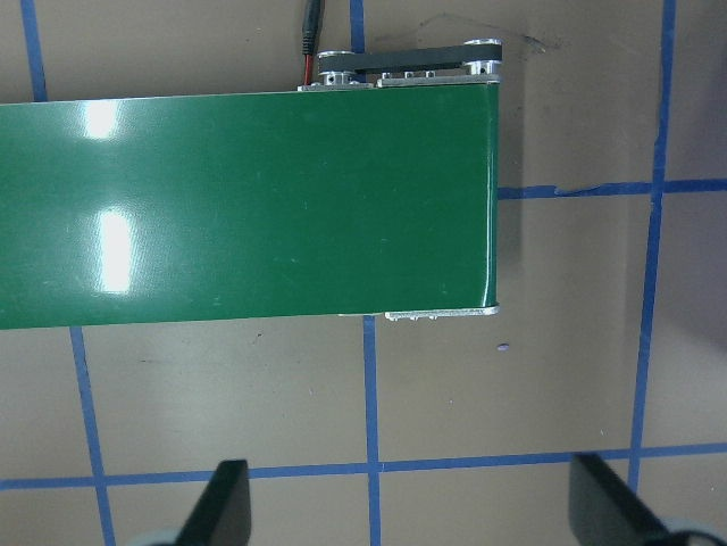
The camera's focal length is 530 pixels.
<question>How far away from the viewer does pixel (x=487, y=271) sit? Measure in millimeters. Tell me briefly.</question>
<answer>Somewhere near 369 mm.</answer>
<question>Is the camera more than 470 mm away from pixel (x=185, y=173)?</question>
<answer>No</answer>
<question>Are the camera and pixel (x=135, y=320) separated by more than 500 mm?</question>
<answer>No</answer>
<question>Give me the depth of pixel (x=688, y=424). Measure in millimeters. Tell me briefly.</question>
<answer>Maybe 477 mm.</answer>
